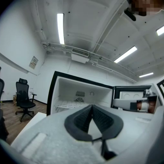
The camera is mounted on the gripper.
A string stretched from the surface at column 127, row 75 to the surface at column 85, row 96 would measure 470 cm.
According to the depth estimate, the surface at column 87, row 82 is 28 cm from the camera.
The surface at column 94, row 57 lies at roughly 262 cm from the camera.
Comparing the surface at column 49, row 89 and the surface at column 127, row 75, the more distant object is the surface at column 127, row 75.
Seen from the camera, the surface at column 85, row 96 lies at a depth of 47 cm.
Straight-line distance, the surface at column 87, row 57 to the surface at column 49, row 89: 270 cm.
